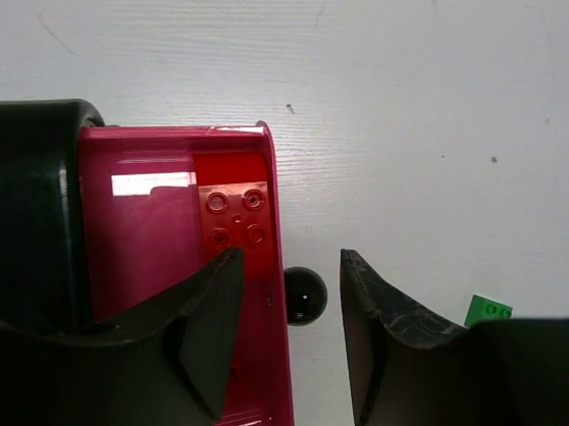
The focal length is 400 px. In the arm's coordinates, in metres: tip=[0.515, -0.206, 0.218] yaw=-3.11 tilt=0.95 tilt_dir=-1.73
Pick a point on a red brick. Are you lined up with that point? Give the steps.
Red brick: at (236, 214)
Going straight down, the gripper lands at: (277, 253)
Offset right in the picture ≈ -0.018 m
Offset up in the picture ≈ 0.018 m
Picture right, in the arm's axes = (cos(yaw), sin(yaw)) = (cos(-3.11), sin(-3.11)) = (-1.000, -0.032)
Picture up, in the arm's axes = (-sin(yaw), cos(yaw)) = (0.032, -1.000)
Move = offset right × picture right + offset up × picture up = -0.018 × (-1.000, -0.032) + 0.018 × (0.032, -1.000) = (0.019, -0.017) m
New position = tip + move = (0.515, -0.206) + (0.019, -0.017) = (0.534, -0.223) m
Length of the move = √(0.019² + (-0.017)²) = 0.025 m
Lined up (within 0.02 m)? 0.025 ≥ 0.02, so no
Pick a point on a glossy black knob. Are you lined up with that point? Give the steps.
Glossy black knob: at (305, 296)
Going straight down, the gripper lands at: (277, 253)
Offset right in the picture ≈ 0.015 m
Offset up in the picture ≈ -0.020 m
Picture right, in the arm's axes = (cos(yaw), sin(yaw)) = (cos(-3.11), sin(-3.11)) = (-1.000, -0.032)
Picture up, in the arm's axes = (-sin(yaw), cos(yaw)) = (0.032, -1.000)
Move = offset right × picture right + offset up × picture up = 0.015 × (-1.000, -0.032) + (-0.020) × (0.032, -1.000) = (-0.016, 0.020) m
New position = tip + move = (0.515, -0.206) + (-0.016, 0.020) = (0.499, -0.186) m
Length of the move = √((-0.016)² + 0.020²) = 0.026 m
Lined up (within 0.02 m)? 0.026 ≥ 0.02, so no
